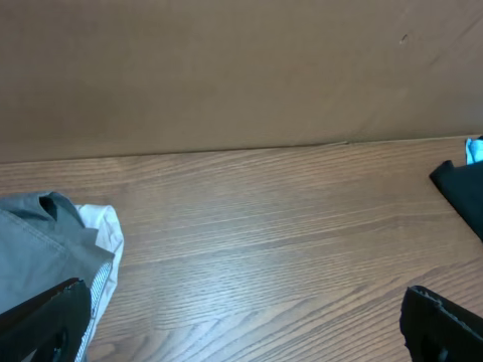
Test item: indicate whether the grey fabric at 12,245 is located left or right of the gripper. Reply in plain English. With respect to the fingers, the grey fabric at 12,245 is located on the left.
What's the remaining forward stroke to the grey fabric at 12,245? Reply in plain English. Along the gripper's pointing direction, the grey fabric at 12,245 lies ahead of the fingertips by 18.8 cm.
